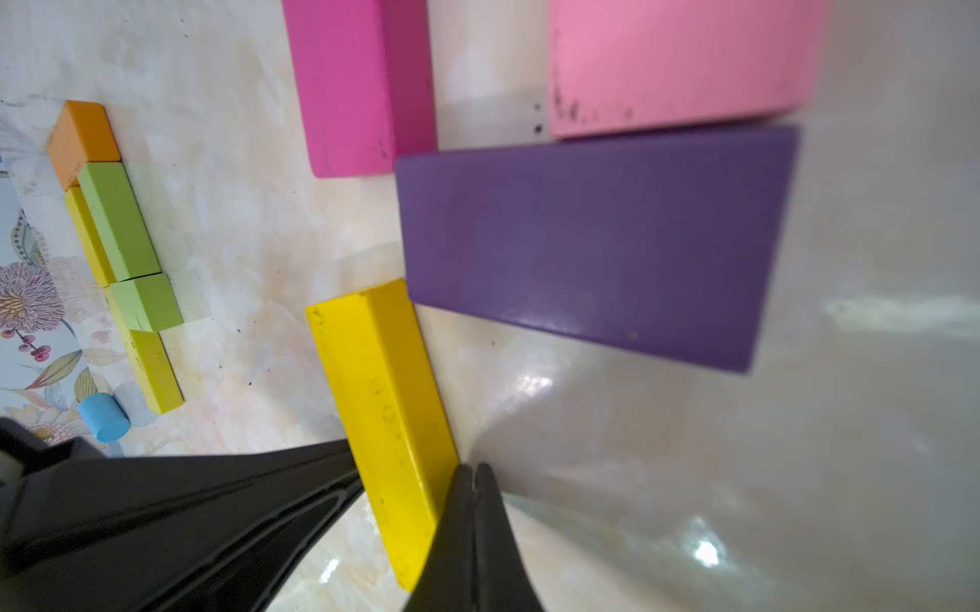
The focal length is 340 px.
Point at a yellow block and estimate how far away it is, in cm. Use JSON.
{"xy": [365, 326], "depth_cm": 8.1}
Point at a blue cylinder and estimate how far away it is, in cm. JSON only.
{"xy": [100, 411], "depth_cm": 39.6}
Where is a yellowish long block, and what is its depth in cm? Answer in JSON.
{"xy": [76, 205], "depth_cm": 21.6}
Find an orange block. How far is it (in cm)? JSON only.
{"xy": [79, 143], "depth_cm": 18.3}
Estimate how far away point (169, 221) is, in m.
0.178
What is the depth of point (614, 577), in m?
0.082
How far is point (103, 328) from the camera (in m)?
0.348
